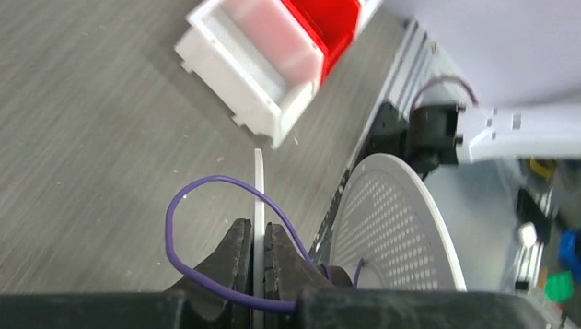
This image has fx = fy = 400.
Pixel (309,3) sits 60.2 cm from the camera.
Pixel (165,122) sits 45.3 cm from the camera.
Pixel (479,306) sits 3.3 cm from the camera.
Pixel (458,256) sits 75.8 cm from the camera.
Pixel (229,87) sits 47.0 cm from the camera.
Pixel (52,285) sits 35.4 cm from the camera.
